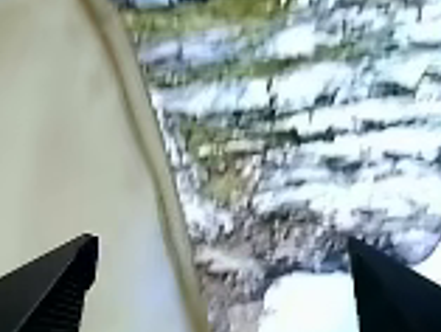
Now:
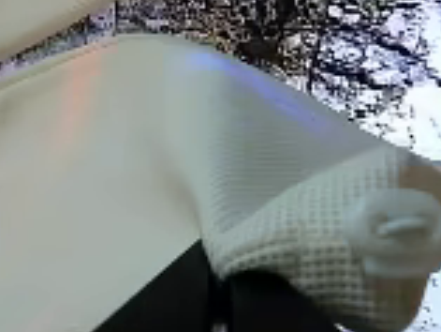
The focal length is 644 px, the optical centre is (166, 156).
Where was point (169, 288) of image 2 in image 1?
on the gripper
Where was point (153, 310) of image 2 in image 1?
on the gripper
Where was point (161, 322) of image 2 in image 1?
on the gripper
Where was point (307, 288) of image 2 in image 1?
moved
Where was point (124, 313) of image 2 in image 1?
on the gripper
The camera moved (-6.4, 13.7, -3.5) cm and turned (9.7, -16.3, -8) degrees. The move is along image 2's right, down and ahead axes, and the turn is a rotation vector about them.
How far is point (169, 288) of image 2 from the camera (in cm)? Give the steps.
In image 1: it moves with the camera, so can't triangulate
Depth by eye ~ 12.9 cm
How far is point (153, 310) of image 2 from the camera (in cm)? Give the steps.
In image 1: it moves with the camera, so can't triangulate
Depth by eye ~ 11.8 cm
